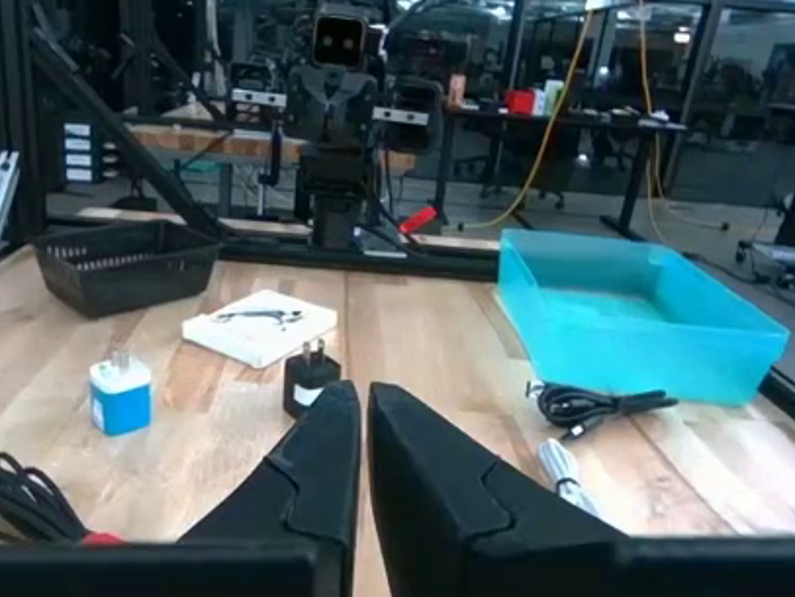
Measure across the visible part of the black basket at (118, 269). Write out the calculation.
Physical size ≈ 15.9 cm
Edge pixels: (46, 279), (215, 258)
Size in pixels = √((215 − 46)² + (279 − 258)²) = 170 px
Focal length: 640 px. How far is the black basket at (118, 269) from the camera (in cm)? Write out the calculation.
Distance from the camera = focal length × physical size / size in pixels = 640 × 15.9 / 170 = 59.9 cm
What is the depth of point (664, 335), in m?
0.483
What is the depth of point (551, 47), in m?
3.702
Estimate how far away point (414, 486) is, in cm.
7.9
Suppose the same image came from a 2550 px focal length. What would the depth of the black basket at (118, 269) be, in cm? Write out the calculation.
Distance from the camera = focal length × physical size / size in pixels = 2550 × 15.9 / 170 = 238.5 cm
